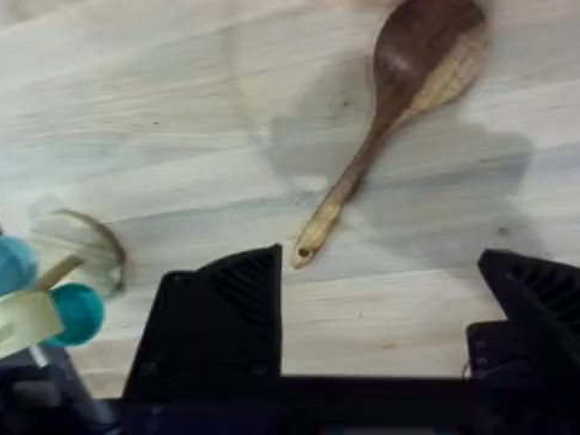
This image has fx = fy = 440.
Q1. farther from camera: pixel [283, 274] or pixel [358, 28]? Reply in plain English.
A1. Seen from the camera, of pixel [283, 274] and pixel [358, 28] the further one is pixel [283, 274].

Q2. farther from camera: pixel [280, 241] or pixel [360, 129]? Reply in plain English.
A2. Seen from the camera, of pixel [280, 241] and pixel [360, 129] the further one is pixel [280, 241].

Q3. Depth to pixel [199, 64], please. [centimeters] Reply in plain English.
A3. The depth of pixel [199, 64] is 34.8 cm.

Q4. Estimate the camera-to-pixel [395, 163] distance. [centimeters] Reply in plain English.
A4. Along the camera's viewing axis, pixel [395, 163] is 35.0 cm out.

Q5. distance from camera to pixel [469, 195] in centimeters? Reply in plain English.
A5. From where the picture was taken, pixel [469, 195] is about 34.9 cm away.

